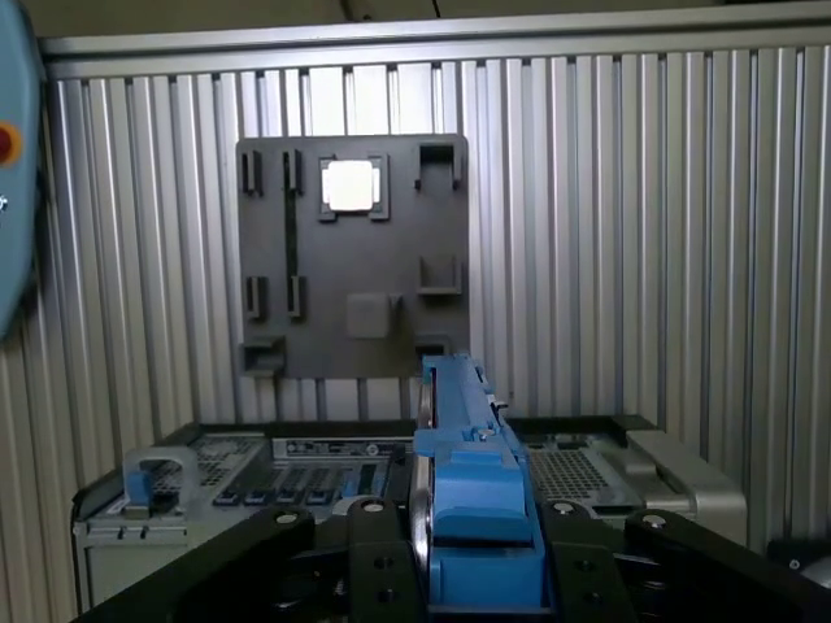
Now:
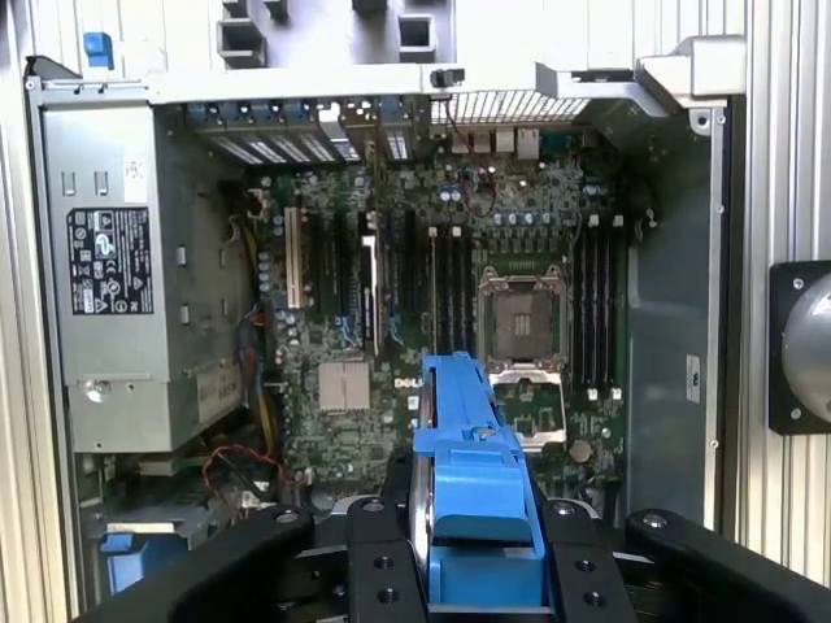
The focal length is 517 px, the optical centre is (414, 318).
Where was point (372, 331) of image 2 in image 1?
out of view
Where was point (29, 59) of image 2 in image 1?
[74, 498]
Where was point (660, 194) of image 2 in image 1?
hidden
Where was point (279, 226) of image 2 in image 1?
hidden
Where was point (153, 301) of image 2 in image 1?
out of view
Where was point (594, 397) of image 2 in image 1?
out of view
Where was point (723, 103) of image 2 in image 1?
hidden
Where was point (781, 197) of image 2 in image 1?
[779, 480]
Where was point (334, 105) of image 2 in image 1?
hidden
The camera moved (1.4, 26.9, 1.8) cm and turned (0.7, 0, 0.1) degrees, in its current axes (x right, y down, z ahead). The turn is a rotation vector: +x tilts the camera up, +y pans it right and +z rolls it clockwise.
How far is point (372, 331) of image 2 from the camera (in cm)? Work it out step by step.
In image 1: out of view, so can't triangulate
Depth ≈ 38.3 cm
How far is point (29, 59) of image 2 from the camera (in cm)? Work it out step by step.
In image 1: (74, 498)
Lens distortion: small
Without the rotation = (74, 498) rotated by (-0.7, 0, -0.1) degrees = (73, 506)
Shift in y = 506 - 59 = 447 px
Pixels from centre = 506 - 318 = 188 px
Depth = (focal length · move down - pixels from centre · move ahead) / shift = (517 · 26.9 - 188 · 1.8) / 447 = (13907.3 - 338.4) / 447 = 13568.9 / 447 = 30.4 cm
